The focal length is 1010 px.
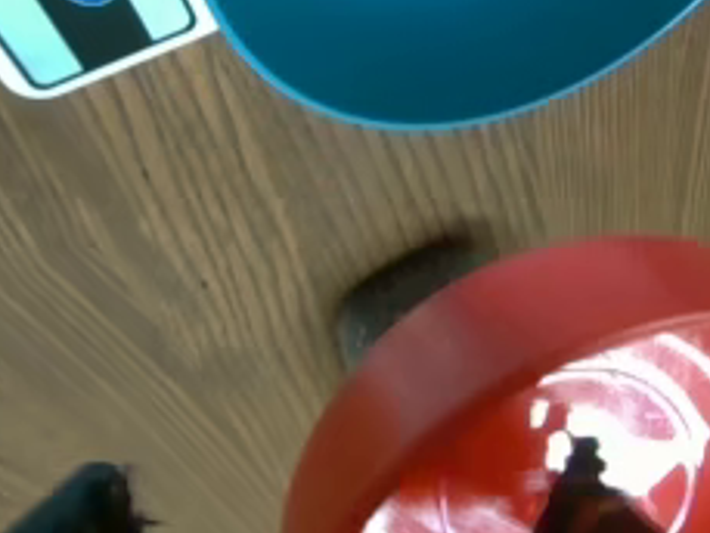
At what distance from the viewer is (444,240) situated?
1.618ft

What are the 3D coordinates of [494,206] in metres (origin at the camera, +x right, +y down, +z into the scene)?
(0.067, -0.030, 0.488)

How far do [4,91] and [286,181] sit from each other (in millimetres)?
126

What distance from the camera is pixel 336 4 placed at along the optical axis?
0.264 m

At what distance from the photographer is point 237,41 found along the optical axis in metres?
0.214

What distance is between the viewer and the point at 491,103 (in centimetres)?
27.0

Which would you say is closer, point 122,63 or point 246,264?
point 122,63

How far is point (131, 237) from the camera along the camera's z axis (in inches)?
15.71

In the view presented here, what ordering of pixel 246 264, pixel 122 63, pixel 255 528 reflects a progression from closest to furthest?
pixel 122 63 < pixel 246 264 < pixel 255 528

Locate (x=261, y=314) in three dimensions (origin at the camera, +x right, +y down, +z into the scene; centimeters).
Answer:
(-4.3, 2.1, 47.5)

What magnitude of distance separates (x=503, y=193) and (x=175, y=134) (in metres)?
0.180

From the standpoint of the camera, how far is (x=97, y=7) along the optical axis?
0.956ft

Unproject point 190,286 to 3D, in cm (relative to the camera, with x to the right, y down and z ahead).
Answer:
(-7.1, 0.8, 43.7)

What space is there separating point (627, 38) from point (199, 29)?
0.130 meters

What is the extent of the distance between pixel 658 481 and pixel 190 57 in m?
0.269

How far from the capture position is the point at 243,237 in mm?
428

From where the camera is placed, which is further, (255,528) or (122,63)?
(255,528)

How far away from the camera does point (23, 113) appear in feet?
1.093

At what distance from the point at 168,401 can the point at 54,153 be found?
0.584 ft

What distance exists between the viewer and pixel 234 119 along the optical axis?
374mm

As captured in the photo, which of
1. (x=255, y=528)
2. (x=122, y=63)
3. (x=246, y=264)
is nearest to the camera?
(x=122, y=63)
